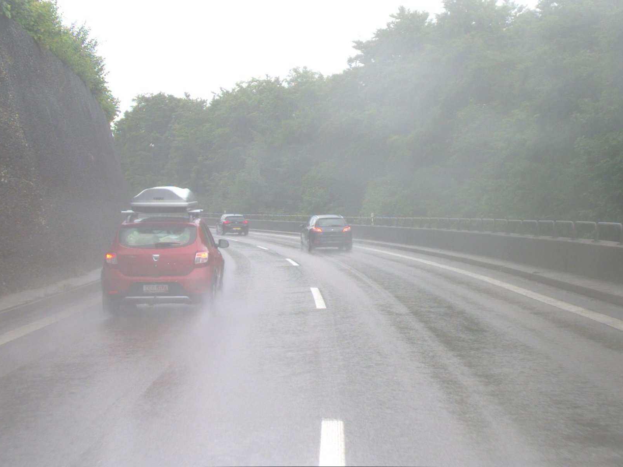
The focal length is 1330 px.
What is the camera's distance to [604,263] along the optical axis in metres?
26.5

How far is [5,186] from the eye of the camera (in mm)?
24654

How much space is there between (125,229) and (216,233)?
1.74m

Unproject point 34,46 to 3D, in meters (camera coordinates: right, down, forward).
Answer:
(-6.91, -4.64, 33.27)

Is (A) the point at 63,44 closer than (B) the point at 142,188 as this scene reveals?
No

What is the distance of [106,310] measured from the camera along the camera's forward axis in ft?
61.4

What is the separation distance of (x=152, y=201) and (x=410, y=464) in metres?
11.3

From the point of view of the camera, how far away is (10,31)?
3034 centimetres

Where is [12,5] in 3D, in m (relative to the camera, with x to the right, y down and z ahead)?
(-6.84, -5.19, 30.47)

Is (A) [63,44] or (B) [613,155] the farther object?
(B) [613,155]

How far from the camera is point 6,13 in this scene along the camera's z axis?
98.9 ft

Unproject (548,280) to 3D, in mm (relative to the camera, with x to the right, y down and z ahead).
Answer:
(5060, 994, 28452)

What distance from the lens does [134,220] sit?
18.9m

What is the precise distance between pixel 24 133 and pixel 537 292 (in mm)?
11055

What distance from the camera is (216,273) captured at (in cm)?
1888

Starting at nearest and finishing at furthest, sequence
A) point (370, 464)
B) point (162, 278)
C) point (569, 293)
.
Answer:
point (370, 464)
point (162, 278)
point (569, 293)

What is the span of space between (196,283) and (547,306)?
20.8 feet

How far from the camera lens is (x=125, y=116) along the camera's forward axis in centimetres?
6919

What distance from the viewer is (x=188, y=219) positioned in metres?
19.4

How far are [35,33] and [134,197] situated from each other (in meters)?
16.3

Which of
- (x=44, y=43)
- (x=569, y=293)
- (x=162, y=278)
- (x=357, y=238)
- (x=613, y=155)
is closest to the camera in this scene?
(x=162, y=278)

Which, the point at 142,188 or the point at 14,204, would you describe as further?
the point at 14,204

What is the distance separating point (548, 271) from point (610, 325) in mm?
11320
